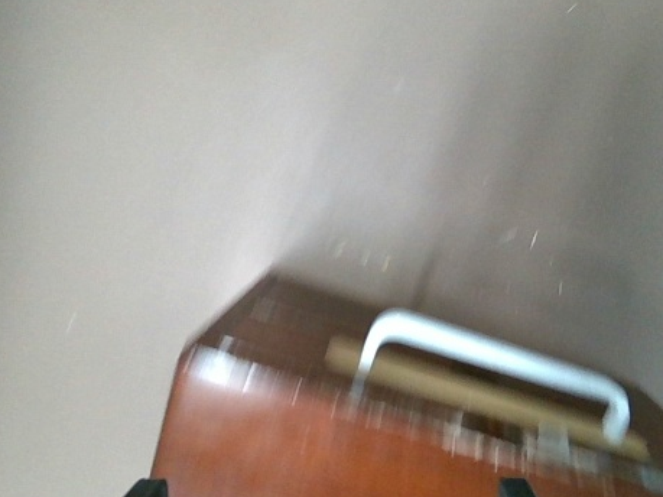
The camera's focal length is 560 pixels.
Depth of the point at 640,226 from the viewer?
44.9 centimeters

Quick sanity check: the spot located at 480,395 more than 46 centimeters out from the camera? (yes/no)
no

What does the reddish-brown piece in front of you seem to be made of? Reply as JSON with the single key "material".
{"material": "wood"}

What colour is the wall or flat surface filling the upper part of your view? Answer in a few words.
Greyish beige

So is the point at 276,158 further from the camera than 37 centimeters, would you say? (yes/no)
yes

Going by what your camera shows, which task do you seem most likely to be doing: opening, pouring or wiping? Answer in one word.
Opening

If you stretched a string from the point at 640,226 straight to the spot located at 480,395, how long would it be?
23.7 centimeters

